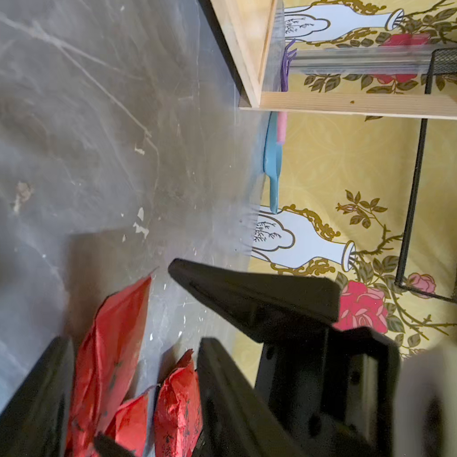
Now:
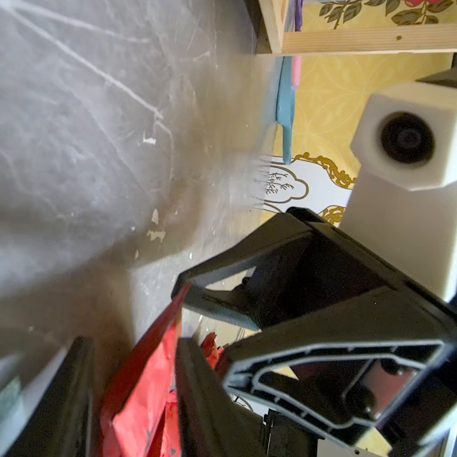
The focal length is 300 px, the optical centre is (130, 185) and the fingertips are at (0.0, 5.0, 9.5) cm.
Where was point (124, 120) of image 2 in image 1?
[121, 129]
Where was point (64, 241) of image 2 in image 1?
[73, 201]
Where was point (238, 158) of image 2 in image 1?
[221, 194]
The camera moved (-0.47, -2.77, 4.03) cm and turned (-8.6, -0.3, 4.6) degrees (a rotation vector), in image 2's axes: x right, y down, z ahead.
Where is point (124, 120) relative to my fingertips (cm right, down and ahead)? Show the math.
Match in image 1: (121, 129)
Lens distortion: small
Without the rotation = (121, 129) rotated by (8.6, 0.3, -4.6) degrees = (116, 82)
Parallax in y = 82 − 120 = -38 px
Pixels from centre = 82 − 185 = -103 px
Depth = (focal length × move down − pixels from centre × move ahead) ÷ parallax = (300 × (-2.77) − (-103) × 4.03) ÷ (-38) = (-831 − (-415.09)) ÷ (-38) = -415.91 ÷ (-38) = 10.9 cm
Right of the camera ≈ -0.2 cm
Down from the camera ≈ -2.2 cm
From the fingertips = (right, down, depth) − fingertips = (-0.2, -2.2, 10.9) − (0.0, 5.0, 9.5) = (-0.2, -7.2, 1.4) cm
Would the fingertips close on that exact spot? no
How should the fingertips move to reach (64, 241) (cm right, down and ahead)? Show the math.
Match in image 1: (73, 201)
Lens distortion: small
Without the rotation = (73, 201) rotated by (8.6, 0.3, -4.6) degrees = (74, 160)
Parallax in y = 160 − 241 = -81 px
Pixels from centre = 160 − 185 = -25 px
Depth = (focal length × move down − pixels from centre × move ahead) ÷ parallax = (300 × (-2.77) − (-25) × 4.03) ÷ (-81) = (-831 − (-100.75)) ÷ (-81) = -730.25 ÷ (-81) = 9.0 cm
Right of the camera = (x − centre x) × depth ÷ focal length = (64 − 130) × 9.0 ÷ 300 = -2.0 cm
Down from the camera = (y − centre y) × depth ÷ focal length = (241 − 185) × 9.0 ÷ 300 = 1.7 cm
From the fingertips = (right, down, depth) − fingertips = (-2.0, 1.7, 9.0) − (0.0, 5.0, 9.5) = (-2.0, -3.3, -0.5) cm
Would the fingertips close on that exact spot? no
